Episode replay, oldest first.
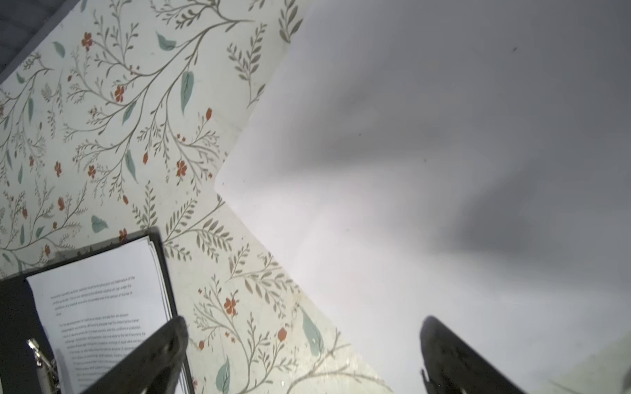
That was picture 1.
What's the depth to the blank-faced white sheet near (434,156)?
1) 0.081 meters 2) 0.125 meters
2
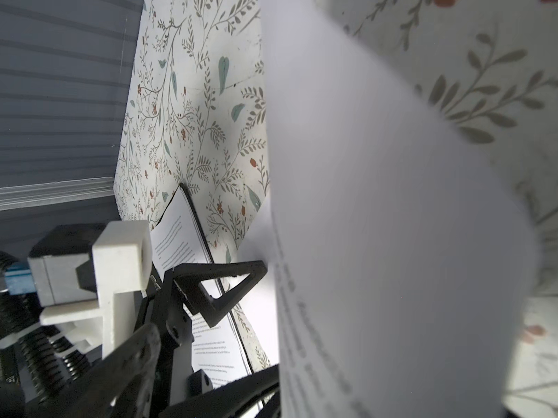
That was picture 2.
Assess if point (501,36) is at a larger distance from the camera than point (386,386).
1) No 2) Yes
1
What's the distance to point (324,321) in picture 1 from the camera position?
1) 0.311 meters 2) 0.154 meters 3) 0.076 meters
2
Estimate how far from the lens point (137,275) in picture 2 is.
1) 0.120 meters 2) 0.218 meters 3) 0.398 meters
1
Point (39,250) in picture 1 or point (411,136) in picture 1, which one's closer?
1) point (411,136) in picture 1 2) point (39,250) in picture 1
1
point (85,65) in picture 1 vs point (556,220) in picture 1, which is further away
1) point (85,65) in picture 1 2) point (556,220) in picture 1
1
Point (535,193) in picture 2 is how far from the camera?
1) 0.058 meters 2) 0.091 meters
2
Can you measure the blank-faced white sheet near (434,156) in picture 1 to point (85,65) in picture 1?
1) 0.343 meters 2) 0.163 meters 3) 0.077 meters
1
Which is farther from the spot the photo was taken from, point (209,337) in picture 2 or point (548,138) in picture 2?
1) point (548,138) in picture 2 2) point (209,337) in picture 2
2
